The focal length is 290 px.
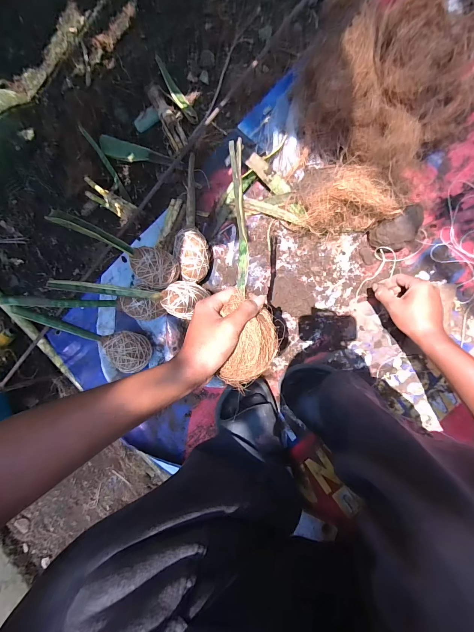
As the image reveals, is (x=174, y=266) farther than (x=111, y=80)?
No

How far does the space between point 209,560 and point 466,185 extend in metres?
0.680

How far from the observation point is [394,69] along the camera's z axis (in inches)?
16.87

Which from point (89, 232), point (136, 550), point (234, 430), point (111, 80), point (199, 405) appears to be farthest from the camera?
point (111, 80)

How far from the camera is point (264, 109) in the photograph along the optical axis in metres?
0.555

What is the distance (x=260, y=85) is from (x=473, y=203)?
1.476 feet

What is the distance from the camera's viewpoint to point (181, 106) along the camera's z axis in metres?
0.597

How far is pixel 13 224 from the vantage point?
2.252ft

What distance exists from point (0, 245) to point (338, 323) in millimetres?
789

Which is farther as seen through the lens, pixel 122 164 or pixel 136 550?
pixel 122 164

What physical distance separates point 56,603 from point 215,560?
0.427ft

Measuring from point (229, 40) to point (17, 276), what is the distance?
68.9 centimetres

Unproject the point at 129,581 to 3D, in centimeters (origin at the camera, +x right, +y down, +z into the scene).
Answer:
(-8.0, 19.7, 21.6)

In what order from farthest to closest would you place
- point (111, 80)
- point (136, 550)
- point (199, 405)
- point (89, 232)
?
point (111, 80), point (199, 405), point (89, 232), point (136, 550)

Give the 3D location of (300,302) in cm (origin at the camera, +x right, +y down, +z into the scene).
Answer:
(10.9, -2.4, 50.2)

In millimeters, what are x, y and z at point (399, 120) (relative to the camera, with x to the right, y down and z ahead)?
(232, -280, 417)

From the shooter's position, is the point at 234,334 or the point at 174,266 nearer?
the point at 234,334

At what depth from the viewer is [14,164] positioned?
26.15 inches

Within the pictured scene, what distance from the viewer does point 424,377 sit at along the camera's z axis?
20.23 inches

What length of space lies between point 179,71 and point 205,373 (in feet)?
2.148

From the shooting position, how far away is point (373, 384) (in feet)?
1.722

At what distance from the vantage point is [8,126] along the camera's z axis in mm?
657

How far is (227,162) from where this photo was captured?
57.4cm
